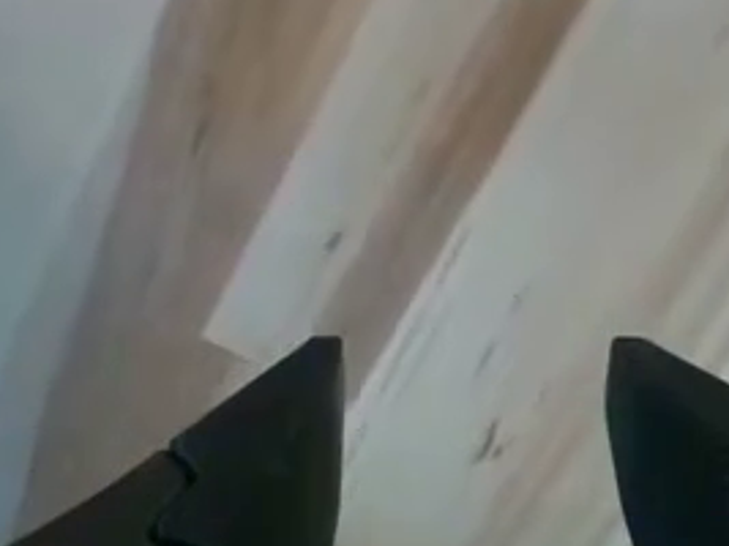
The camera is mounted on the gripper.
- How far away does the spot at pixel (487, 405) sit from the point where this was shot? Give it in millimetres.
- around 239 millimetres
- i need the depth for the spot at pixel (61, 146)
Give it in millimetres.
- around 228 millimetres
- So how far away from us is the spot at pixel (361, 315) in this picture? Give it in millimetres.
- around 235 millimetres
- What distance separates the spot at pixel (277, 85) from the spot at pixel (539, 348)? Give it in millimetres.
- around 96 millimetres
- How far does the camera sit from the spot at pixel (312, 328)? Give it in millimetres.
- around 238 millimetres
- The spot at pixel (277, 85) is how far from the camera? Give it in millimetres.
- around 218 millimetres
